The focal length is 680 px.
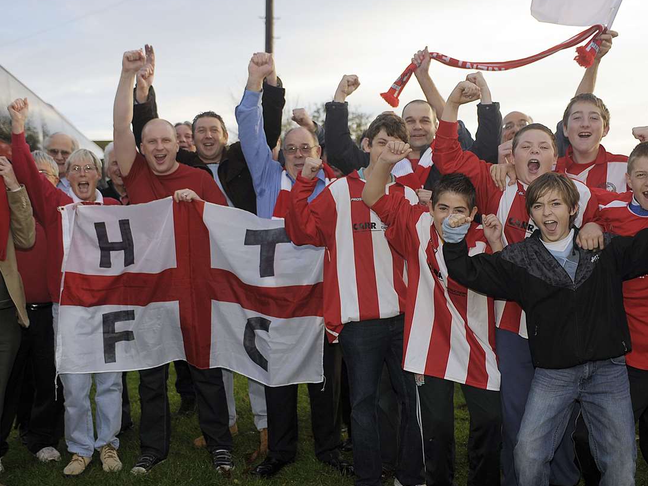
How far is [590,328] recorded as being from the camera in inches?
142

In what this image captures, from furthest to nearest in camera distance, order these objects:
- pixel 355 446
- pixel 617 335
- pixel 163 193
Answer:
pixel 163 193 → pixel 355 446 → pixel 617 335

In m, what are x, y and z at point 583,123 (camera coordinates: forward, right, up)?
(4.57, 1.72, 0.79)

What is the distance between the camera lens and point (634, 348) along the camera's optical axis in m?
3.74

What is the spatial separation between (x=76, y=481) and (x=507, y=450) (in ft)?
10.0

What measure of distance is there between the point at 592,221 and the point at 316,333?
2.03 meters

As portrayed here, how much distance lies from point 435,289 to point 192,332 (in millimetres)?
1947

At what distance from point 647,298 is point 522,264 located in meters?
0.72

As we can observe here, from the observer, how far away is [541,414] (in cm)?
369

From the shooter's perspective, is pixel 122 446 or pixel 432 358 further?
pixel 122 446

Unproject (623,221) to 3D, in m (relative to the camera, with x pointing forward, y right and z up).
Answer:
(3.95, 1.73, 0.12)

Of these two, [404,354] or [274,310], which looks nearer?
[404,354]

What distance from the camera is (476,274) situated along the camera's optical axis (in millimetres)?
3770

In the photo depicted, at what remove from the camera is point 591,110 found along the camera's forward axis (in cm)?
457

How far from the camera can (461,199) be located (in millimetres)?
3916

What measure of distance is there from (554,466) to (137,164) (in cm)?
362

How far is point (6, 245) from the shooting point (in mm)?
4531

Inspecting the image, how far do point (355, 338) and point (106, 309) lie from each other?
1.98 meters

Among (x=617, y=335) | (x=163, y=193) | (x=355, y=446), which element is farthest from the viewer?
(x=163, y=193)

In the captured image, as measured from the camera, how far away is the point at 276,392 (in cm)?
496

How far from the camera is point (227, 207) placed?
514cm

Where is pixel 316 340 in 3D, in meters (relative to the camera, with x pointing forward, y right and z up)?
(4.92, -0.06, -0.71)

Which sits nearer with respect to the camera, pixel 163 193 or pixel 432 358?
pixel 432 358
